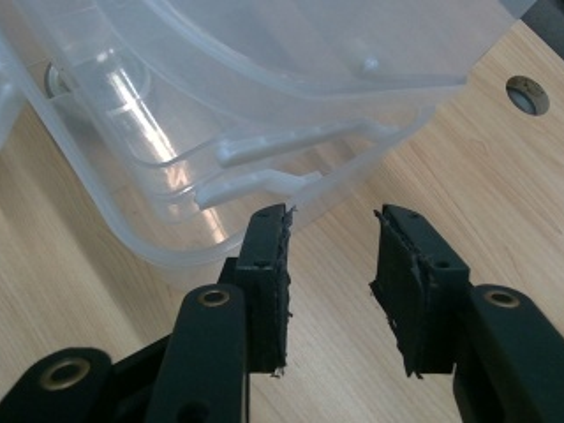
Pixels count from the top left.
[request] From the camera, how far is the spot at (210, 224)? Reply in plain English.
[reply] From the lens, the spot at (210, 224) is about 26.8 centimeters away.
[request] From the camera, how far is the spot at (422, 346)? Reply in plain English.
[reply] From the lens, the spot at (422, 346) is about 7.8 centimeters away.
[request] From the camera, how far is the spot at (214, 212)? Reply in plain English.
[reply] From the lens, the spot at (214, 212) is about 27.2 centimeters away.
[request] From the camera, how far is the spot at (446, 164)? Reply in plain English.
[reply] From the lens, the spot at (446, 164) is about 32.5 centimeters away.
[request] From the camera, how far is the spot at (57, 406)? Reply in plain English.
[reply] From the lens, the spot at (57, 406) is about 5.2 centimeters away.
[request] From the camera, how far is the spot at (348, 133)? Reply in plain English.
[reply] From the lens, the spot at (348, 133) is about 31.1 centimeters away.
